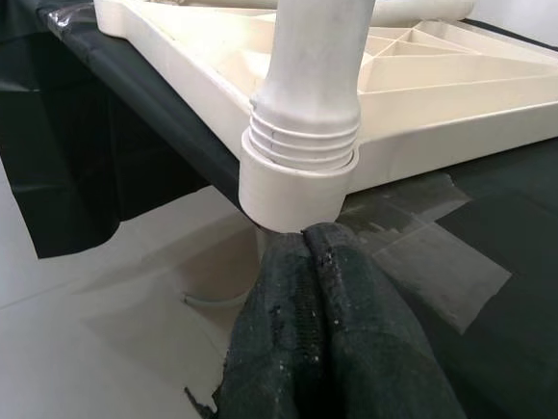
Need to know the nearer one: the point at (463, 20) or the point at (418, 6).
The point at (418, 6), it seems.

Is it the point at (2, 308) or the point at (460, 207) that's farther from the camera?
The point at (2, 308) is the farther one.

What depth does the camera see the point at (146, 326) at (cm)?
Approximately 89.7cm.

